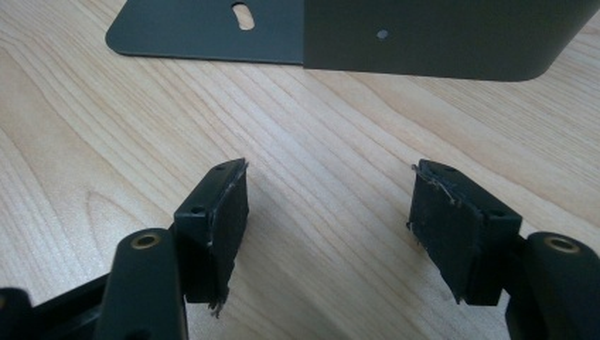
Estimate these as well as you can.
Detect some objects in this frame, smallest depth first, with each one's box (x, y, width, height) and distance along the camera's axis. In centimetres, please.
1. black metal bracket: [408, 160, 192, 179]; 5.3 cm
2. black metal bracket: [106, 0, 494, 81]; 12.5 cm

